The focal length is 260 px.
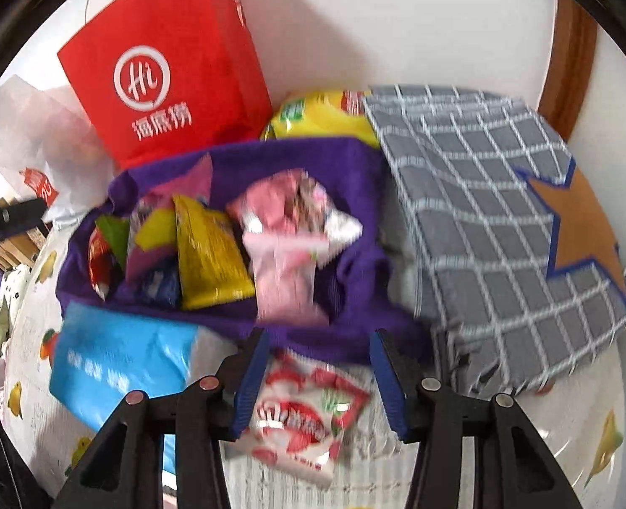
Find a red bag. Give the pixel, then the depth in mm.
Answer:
(166, 75), 192 mm

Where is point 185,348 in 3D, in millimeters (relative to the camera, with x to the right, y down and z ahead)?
(-67, 48, 117)

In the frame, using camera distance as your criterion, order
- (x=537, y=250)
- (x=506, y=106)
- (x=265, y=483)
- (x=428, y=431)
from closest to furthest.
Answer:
(x=428, y=431), (x=265, y=483), (x=537, y=250), (x=506, y=106)

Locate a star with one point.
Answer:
(585,228)

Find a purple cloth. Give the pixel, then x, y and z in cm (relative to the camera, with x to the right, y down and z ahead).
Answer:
(355, 184), at (3.4, -5.7, 20.2)

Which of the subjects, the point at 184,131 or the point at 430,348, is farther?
the point at 184,131

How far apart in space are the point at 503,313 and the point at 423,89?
0.899 feet

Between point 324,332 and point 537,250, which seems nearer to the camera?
point 324,332

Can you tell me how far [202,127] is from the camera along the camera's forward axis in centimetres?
25.3

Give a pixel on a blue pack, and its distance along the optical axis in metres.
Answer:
[116,360], 0.111 metres

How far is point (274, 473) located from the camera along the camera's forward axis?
0.388 ft

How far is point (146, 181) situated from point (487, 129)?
17.37 inches

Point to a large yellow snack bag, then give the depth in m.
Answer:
(322, 112), 0.270 m

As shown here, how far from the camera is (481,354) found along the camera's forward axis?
0.112 m

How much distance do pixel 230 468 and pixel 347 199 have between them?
0.215m

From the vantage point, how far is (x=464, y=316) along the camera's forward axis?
0.403 ft

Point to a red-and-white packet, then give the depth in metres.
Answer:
(308,415), 0.126 metres

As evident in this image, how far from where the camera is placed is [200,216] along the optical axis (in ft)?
0.584

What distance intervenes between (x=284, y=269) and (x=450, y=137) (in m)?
0.232

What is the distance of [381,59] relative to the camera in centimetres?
27.8

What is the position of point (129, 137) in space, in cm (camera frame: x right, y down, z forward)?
(-24.5, -16.0, 25.5)

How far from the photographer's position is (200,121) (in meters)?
0.246

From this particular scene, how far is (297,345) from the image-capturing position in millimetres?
139
